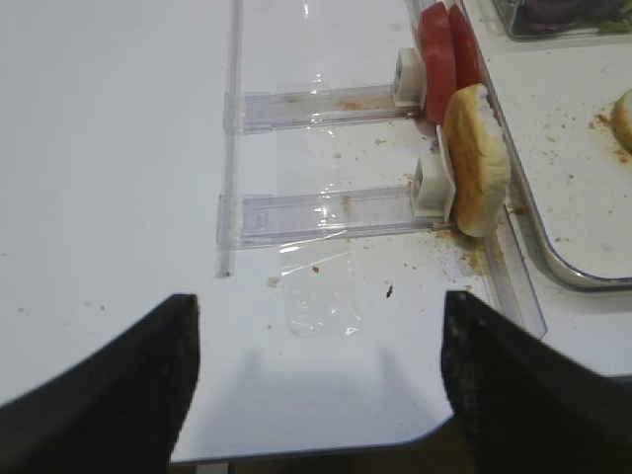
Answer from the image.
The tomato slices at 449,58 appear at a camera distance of 0.313 metres.
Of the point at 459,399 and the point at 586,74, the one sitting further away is the point at 586,74.
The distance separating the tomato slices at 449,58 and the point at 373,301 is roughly 0.162 metres.
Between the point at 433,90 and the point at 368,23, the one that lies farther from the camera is the point at 368,23.
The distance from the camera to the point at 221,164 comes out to 0.358 metres.
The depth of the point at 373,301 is 0.292 metres.
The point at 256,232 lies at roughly 0.324 metres from the camera.
